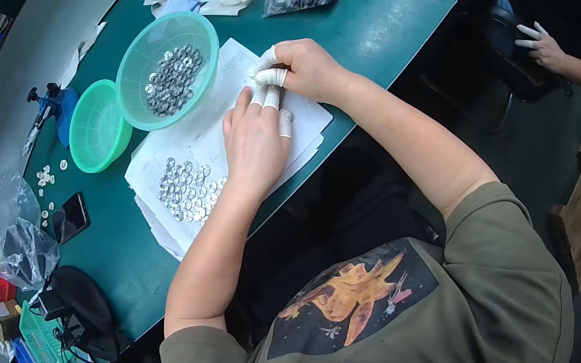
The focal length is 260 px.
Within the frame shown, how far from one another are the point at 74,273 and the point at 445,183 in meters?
0.72

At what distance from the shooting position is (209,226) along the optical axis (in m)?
0.30

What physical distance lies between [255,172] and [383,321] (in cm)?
21.3

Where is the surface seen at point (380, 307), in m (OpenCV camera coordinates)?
(0.098, 0.134, 0.245)

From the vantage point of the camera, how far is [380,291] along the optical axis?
0.26 metres

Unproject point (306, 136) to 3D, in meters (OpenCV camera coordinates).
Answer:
(0.021, -0.057, 0.335)

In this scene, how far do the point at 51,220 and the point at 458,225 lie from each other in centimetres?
80.2

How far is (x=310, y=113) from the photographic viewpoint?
0.33 m

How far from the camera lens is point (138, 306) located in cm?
39.6

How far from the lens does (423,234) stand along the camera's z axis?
0.51 metres

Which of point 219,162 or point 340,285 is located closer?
point 340,285

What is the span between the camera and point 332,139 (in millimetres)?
333

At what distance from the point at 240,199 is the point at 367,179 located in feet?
1.02

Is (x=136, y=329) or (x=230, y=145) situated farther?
(x=136, y=329)

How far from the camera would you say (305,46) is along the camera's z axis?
0.26 metres

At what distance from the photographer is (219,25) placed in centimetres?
36.2

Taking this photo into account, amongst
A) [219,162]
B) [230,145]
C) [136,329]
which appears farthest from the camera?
[136,329]

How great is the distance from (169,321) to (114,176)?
0.28m

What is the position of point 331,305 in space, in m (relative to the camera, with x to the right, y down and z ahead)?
(0.053, 0.151, 0.292)

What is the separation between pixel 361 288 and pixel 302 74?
0.26m

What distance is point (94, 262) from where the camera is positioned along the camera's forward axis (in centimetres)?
41.9

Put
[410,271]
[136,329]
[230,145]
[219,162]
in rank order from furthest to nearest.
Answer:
[136,329]
[219,162]
[230,145]
[410,271]

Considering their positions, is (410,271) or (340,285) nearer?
(410,271)
